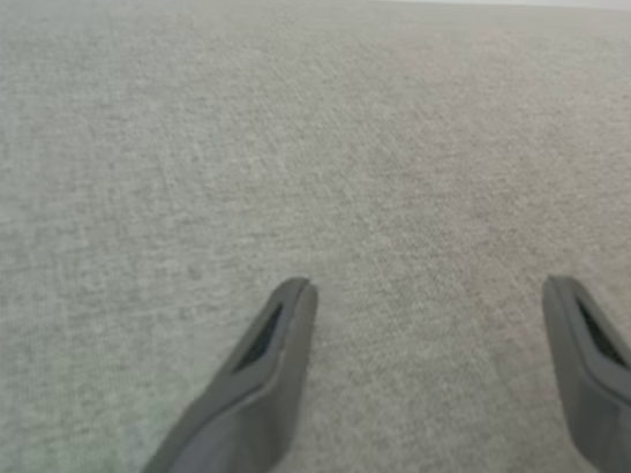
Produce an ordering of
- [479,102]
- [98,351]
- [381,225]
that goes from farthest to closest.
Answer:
[479,102] > [381,225] > [98,351]

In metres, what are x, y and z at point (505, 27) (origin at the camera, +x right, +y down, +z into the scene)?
(0.084, -0.094, 0.243)

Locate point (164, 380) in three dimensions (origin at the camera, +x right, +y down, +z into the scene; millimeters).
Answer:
(-24, 23, 99)

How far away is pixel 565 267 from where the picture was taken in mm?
120

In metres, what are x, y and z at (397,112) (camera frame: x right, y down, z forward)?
(0.024, -0.037, 0.167)

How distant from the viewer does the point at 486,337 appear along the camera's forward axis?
104mm

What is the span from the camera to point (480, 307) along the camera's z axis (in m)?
0.11

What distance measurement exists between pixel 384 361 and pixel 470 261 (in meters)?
0.03

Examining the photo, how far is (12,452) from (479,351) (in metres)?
0.07

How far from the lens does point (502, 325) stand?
0.11 metres

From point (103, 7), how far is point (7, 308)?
13.9cm

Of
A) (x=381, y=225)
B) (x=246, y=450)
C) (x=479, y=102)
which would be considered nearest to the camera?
(x=246, y=450)

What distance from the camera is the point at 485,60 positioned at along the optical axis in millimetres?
206

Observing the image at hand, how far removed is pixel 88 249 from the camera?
0.388 ft

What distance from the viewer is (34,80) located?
165mm

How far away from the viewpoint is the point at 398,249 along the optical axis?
12.1cm

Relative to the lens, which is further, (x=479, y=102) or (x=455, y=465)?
(x=479, y=102)

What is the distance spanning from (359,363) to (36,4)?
179 millimetres

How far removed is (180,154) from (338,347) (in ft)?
0.22

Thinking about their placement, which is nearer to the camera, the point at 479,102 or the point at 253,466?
the point at 253,466

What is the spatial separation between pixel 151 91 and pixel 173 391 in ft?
0.32

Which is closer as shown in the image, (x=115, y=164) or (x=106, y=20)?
(x=115, y=164)

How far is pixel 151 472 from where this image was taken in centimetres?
7.0
